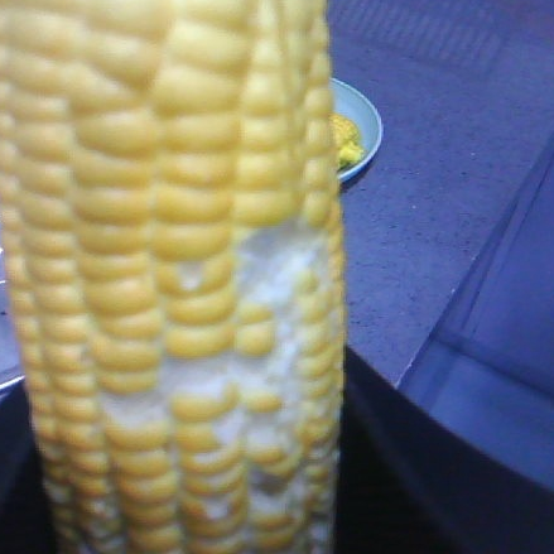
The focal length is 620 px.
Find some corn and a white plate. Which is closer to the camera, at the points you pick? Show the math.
Corn: pixel (154, 81), depth ≈ 6.7 cm
White plate: pixel (351, 102), depth ≈ 63.3 cm
Depths: 6.7 < 63.3
Closer: corn
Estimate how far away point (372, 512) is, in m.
0.084
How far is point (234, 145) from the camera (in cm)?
7.1
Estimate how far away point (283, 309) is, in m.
0.080
